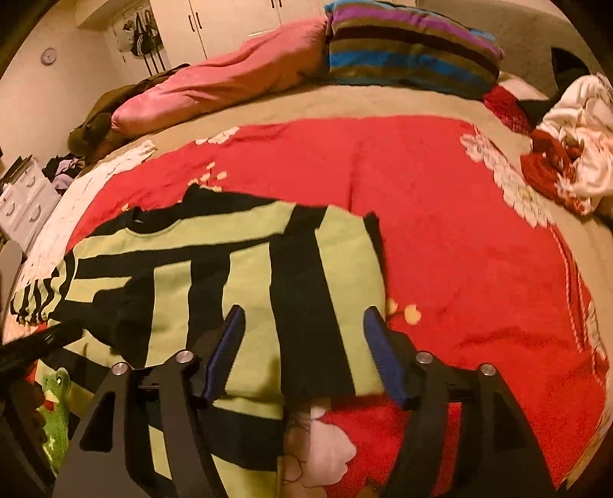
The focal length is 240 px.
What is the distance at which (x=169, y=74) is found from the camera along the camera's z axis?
27.89 inches

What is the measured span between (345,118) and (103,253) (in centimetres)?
48.9

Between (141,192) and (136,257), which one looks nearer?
(136,257)

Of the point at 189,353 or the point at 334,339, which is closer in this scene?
the point at 189,353

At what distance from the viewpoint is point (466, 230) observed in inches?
8.15

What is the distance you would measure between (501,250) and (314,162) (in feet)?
0.85

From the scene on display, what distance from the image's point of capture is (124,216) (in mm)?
306

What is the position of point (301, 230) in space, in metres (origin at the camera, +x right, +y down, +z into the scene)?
(-0.003, -0.022, 0.228)

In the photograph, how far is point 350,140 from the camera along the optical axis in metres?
0.33

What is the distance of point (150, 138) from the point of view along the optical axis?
625mm

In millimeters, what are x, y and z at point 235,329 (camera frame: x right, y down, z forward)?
(-32, 36, 102)

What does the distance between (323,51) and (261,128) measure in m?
0.50

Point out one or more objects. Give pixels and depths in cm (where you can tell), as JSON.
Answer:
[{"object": "sweater", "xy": [237, 268], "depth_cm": 21.0}, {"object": "pink duvet", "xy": [229, 80], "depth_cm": 54.0}, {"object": "striped pillow", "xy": [406, 49]}, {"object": "folded sleeve", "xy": [302, 291], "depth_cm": 17.3}, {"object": "white dresser", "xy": [22, 207]}]

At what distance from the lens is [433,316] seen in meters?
0.16

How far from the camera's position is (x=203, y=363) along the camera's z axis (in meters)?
0.07

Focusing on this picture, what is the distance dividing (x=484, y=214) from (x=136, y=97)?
1.18 m

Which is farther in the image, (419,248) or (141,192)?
(141,192)

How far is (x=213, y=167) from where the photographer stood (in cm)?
34.6
